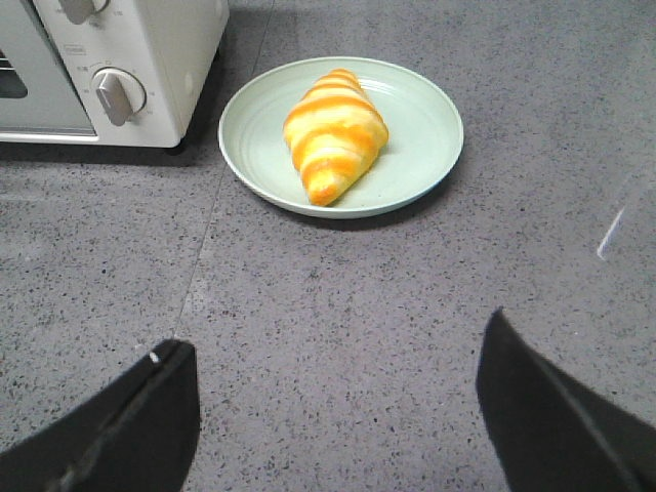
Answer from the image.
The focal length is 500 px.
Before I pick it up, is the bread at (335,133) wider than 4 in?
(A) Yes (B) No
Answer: B
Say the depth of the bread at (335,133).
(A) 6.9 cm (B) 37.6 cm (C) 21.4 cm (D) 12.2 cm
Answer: B
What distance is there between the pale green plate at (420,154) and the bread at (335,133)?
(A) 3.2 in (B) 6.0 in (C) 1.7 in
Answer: A
